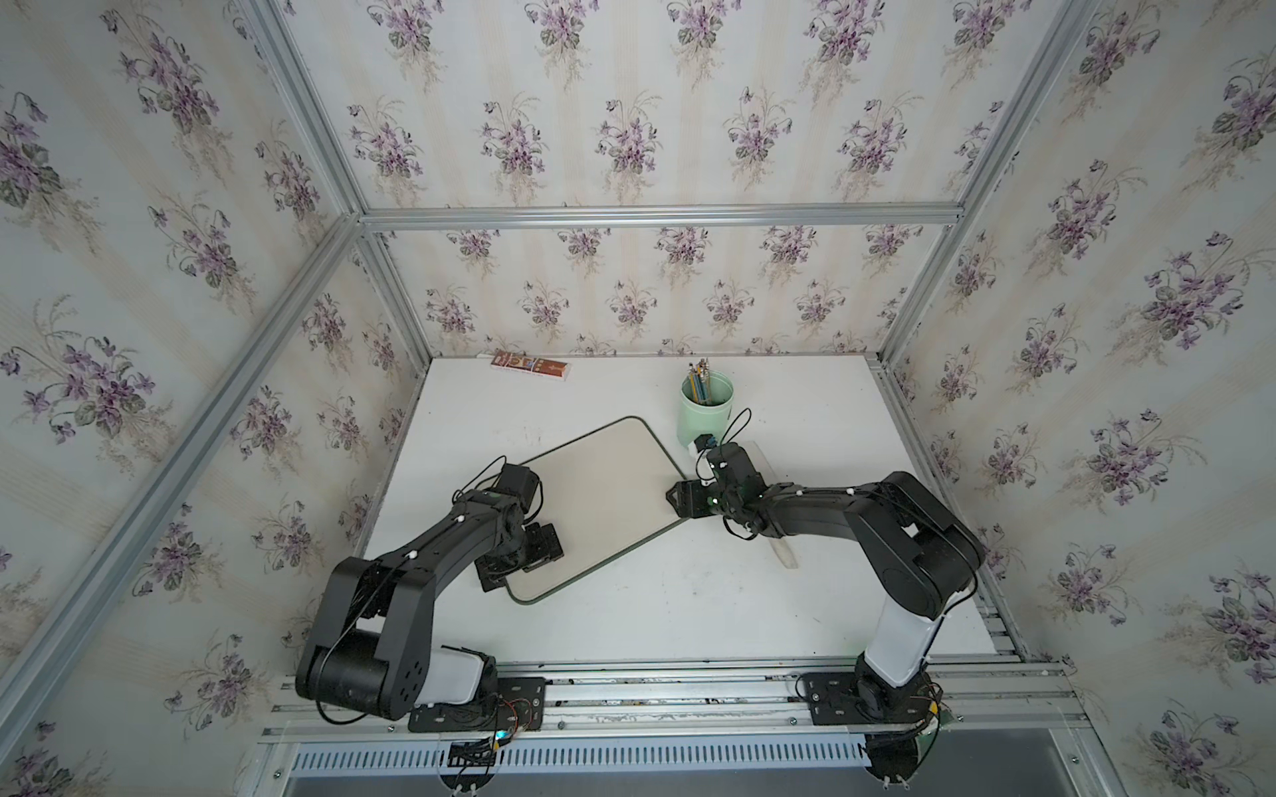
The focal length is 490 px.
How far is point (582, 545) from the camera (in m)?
0.92
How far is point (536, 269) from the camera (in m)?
1.09
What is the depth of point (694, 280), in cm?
112.2
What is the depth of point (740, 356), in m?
1.28
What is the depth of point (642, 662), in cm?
79.5
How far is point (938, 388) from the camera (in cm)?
109.9
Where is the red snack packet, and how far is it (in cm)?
(540, 366), 120.0 cm
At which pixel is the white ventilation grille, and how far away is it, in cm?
(302, 760), 70.3 cm
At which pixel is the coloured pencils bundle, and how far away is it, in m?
(699, 376), 0.953 m
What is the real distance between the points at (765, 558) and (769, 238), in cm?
66.2
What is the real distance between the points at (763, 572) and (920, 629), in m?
0.36
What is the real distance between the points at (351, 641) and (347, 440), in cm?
64.5
